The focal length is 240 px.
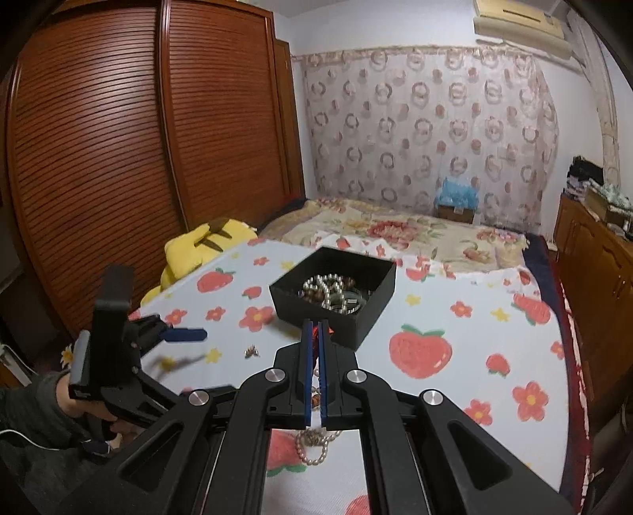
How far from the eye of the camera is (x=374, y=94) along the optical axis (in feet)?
5.487

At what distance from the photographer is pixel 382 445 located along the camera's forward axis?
4.9 cm

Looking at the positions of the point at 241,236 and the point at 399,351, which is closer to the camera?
the point at 399,351

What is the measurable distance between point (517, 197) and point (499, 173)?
247 millimetres

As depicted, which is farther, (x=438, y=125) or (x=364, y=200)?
(x=364, y=200)

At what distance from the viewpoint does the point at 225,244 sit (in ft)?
2.642

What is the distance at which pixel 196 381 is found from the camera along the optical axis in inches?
9.95

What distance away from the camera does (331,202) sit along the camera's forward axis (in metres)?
1.531

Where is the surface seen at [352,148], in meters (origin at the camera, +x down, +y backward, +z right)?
(-1.094, -2.050, 0.342)

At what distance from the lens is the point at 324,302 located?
0.321m

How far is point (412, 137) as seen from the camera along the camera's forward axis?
67.88 inches

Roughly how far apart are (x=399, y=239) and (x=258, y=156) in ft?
2.821

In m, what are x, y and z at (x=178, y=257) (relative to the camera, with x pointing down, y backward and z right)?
(-0.030, -0.672, -0.425)

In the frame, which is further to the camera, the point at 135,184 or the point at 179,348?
the point at 135,184

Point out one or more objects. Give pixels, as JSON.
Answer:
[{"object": "red cord", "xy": [315, 334]}]

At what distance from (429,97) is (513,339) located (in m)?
2.028

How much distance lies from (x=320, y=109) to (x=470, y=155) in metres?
1.430

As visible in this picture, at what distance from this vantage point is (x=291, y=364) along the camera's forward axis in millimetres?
90
